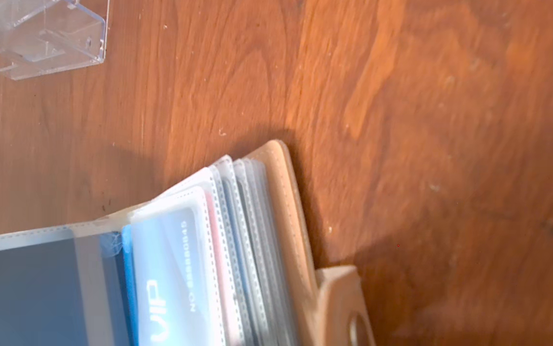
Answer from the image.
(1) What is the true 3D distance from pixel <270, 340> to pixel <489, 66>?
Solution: 3.2 inches
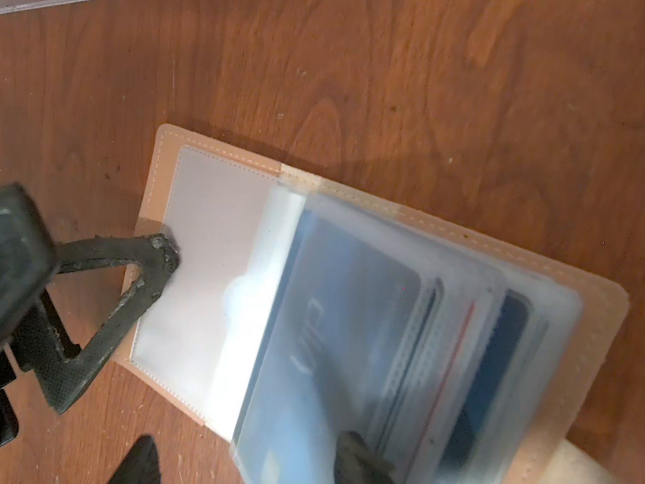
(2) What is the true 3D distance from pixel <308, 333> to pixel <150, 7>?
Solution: 5.7 inches
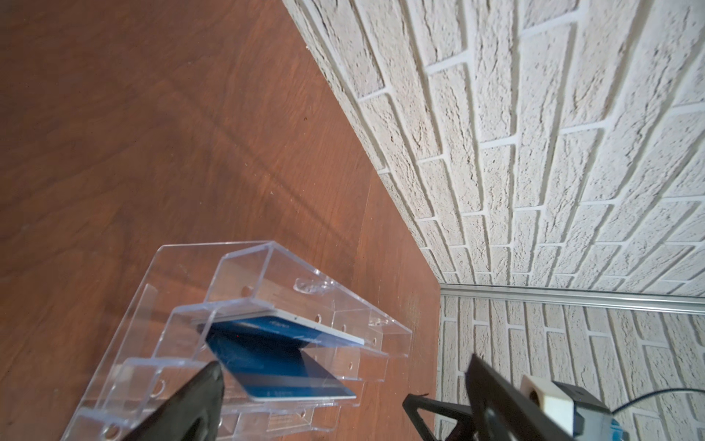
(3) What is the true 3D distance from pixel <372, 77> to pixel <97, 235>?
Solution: 12.0 inches
